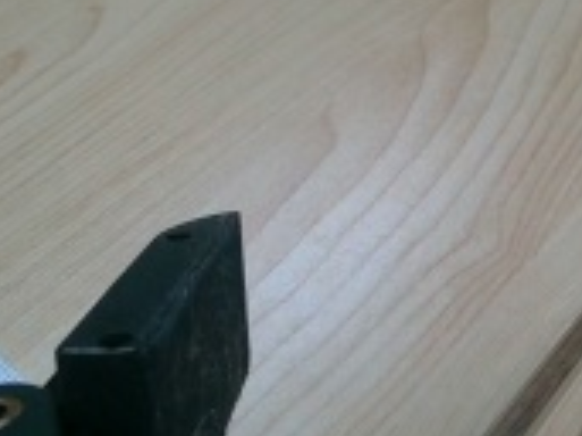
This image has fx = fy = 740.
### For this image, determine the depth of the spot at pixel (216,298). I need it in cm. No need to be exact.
Approx. 9cm

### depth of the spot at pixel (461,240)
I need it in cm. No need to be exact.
Approx. 22cm

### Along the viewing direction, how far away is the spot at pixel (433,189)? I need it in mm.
Approx. 227mm

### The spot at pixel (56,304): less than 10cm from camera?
No

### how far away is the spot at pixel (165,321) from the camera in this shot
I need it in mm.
Approx. 77mm

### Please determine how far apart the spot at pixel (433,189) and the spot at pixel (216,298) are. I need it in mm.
Approx. 147mm

